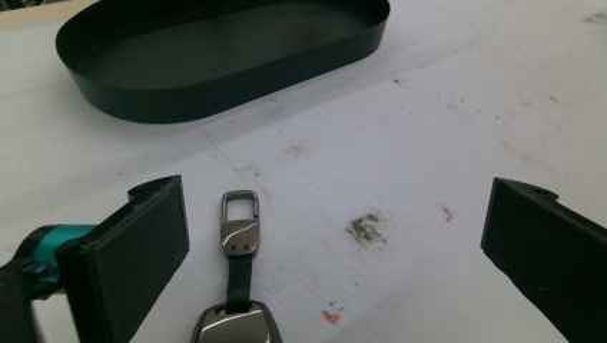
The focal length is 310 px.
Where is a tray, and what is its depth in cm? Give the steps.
Position in the image: (215, 65)
Opposite edges: (63, 62), (354, 62)
Apparent span = 354 - 63 = 291 px
Physical span ≈ 23.7 cm
Depth = focal length * physical span / apparent span = 310 * 23.7 / 291 = 25.2 cm
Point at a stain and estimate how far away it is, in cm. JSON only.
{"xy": [365, 226], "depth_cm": 18.6}
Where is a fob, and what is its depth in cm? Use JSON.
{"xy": [236, 286], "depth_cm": 14.6}
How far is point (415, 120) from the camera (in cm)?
25.0
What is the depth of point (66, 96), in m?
0.23
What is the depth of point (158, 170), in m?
0.20
